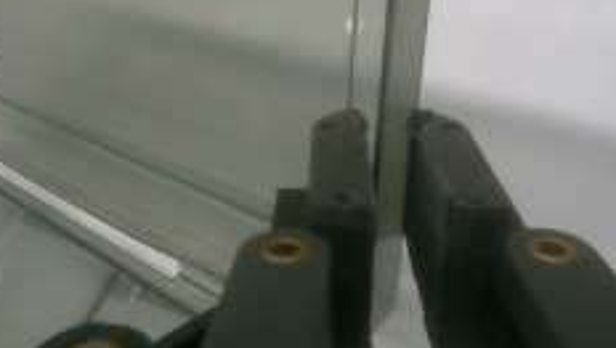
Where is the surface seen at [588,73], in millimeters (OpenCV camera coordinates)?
(78, -28, 156)

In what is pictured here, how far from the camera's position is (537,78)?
0.162m

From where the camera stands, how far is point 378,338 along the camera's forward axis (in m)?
0.150

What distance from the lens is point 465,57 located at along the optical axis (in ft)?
0.572

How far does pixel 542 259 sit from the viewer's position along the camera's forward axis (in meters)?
0.067

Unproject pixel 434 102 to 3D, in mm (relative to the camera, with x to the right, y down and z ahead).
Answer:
(38, -22, 173)

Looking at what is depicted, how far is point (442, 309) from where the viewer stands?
7.9 cm

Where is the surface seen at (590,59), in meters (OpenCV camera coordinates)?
(0.080, -0.032, 0.158)

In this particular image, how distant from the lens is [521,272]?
0.213 ft

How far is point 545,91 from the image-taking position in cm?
15.9

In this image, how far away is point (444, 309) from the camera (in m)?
0.079

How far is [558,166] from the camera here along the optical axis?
0.149 meters
